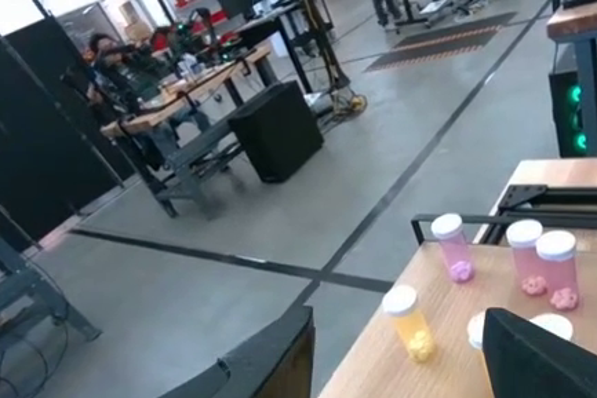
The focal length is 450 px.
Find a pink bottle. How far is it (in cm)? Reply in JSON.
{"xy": [448, 233], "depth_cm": 38.0}
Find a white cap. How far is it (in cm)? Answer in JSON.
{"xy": [554, 245], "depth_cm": 31.5}
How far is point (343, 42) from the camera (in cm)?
563.2
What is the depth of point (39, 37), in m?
3.826
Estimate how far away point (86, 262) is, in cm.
350.5
